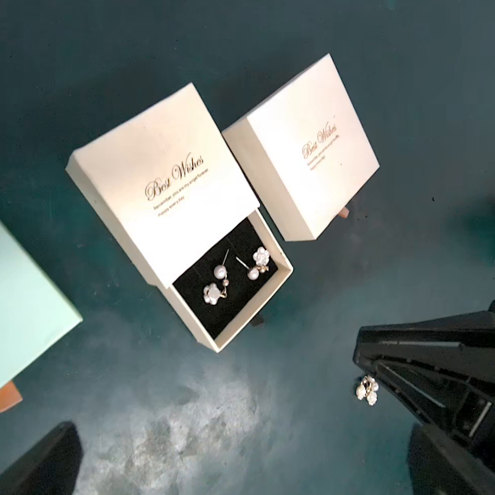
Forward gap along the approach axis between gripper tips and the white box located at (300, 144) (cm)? 17.7 cm.
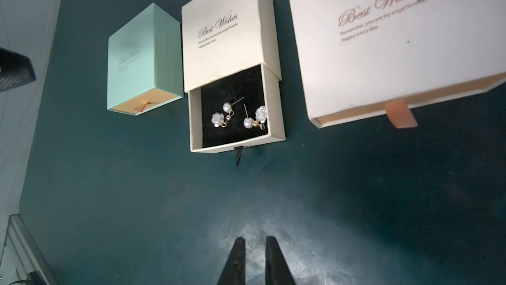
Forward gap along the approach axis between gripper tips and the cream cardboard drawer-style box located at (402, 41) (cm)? 5.1 cm.
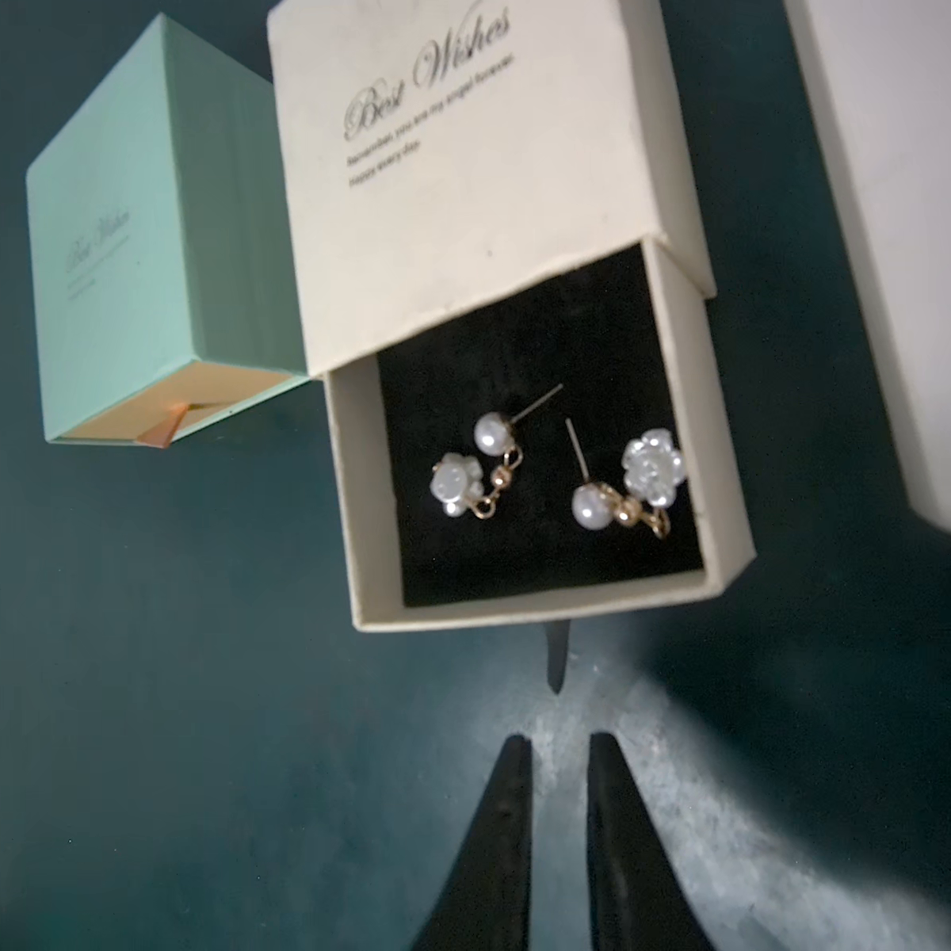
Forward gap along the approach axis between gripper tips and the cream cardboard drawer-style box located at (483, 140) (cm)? 4.9 cm.
